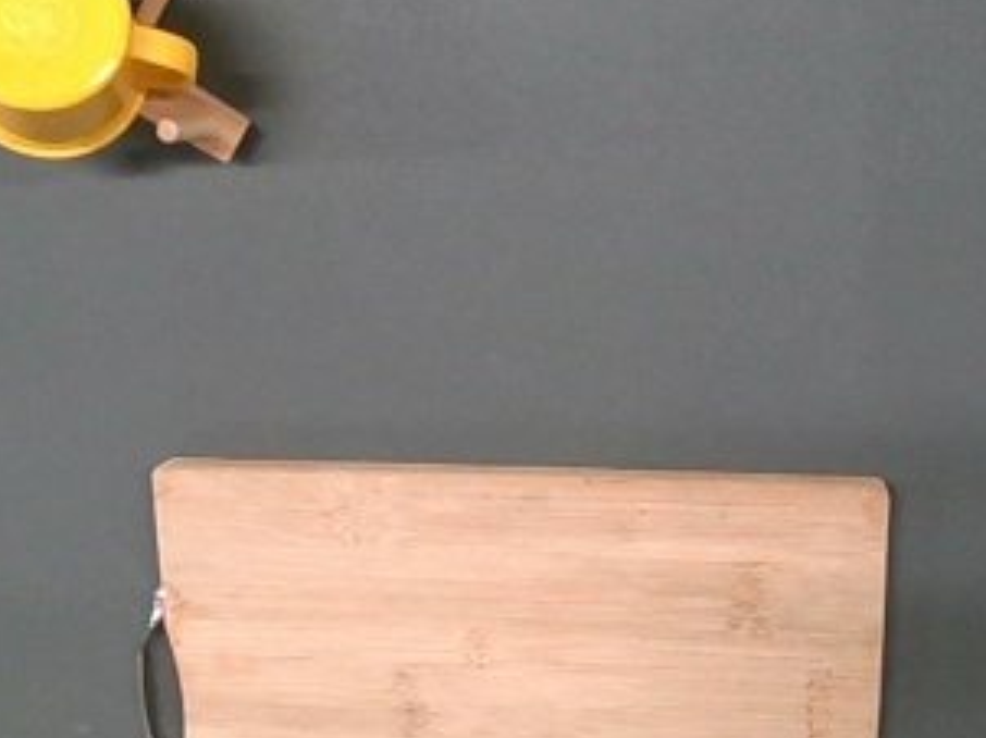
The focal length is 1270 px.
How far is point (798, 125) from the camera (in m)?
0.520
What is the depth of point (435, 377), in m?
0.565
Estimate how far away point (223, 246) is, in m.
0.565
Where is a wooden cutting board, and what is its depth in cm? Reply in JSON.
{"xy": [507, 706], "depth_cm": 58.2}
